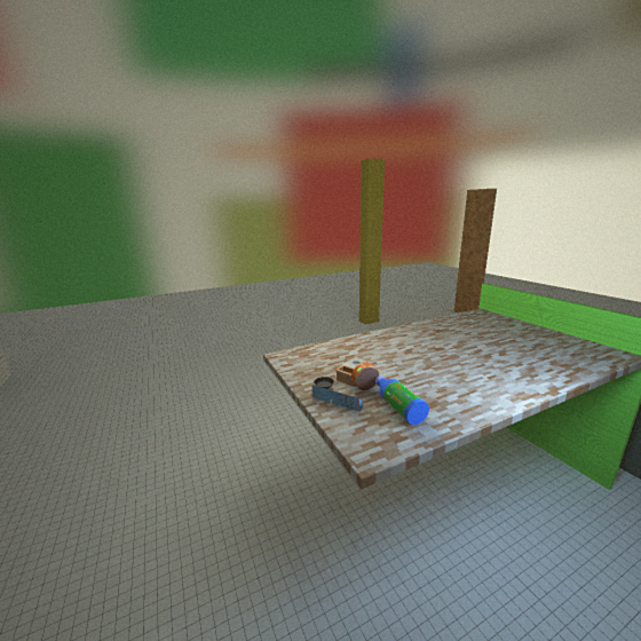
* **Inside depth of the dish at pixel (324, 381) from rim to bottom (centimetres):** 1.2 cm
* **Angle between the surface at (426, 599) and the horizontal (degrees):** 0 degrees
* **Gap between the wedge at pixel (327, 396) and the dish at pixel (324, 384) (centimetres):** 1.9 cm
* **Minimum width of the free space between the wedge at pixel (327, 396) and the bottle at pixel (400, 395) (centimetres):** 6.1 cm
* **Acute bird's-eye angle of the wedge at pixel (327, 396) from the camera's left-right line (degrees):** 31 degrees
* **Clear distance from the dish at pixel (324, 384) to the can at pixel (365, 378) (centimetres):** 5.9 cm
